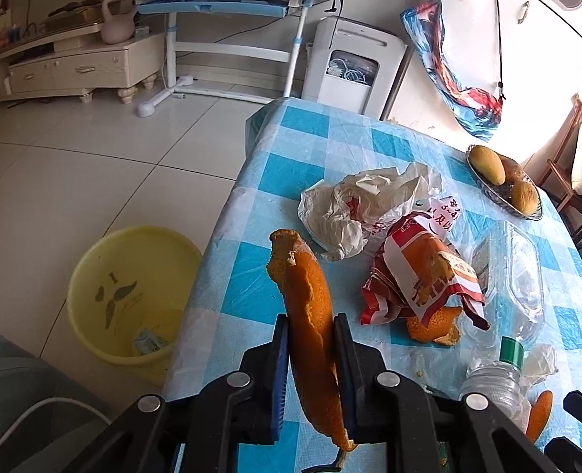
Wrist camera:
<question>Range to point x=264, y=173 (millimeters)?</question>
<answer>Estimated at 261 millimeters.</answer>
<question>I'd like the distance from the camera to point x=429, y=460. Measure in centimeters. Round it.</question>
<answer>Around 4 centimeters.</answer>
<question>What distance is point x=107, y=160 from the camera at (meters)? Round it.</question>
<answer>Its depth is about 0.88 meters.</answer>
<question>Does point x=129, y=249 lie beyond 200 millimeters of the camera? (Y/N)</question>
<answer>Y</answer>
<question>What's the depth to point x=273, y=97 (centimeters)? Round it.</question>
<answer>It's about 131 centimeters away.</answer>
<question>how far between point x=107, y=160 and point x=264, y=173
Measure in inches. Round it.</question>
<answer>I get 36 inches.</answer>
